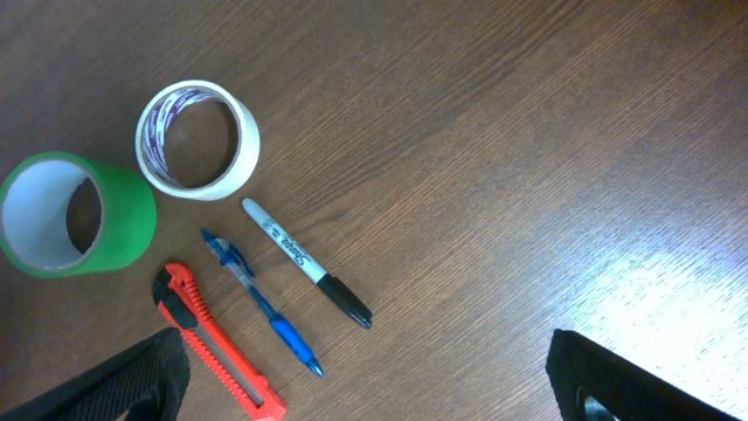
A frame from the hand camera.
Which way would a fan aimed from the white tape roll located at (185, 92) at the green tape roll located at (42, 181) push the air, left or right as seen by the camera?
left

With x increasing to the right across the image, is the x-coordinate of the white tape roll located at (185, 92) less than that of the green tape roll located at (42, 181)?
no

